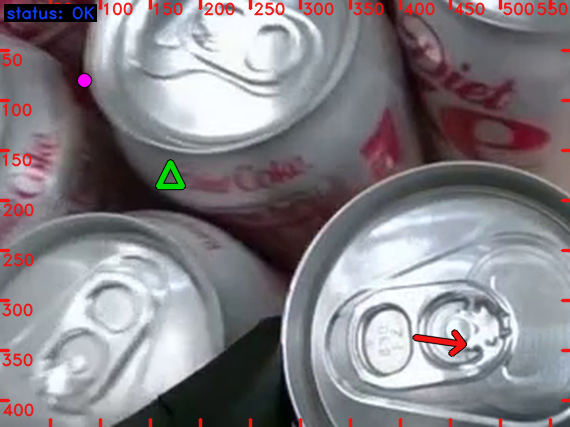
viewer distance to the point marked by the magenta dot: 161 mm
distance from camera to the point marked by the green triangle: 131 mm
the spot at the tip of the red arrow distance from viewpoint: 91 mm
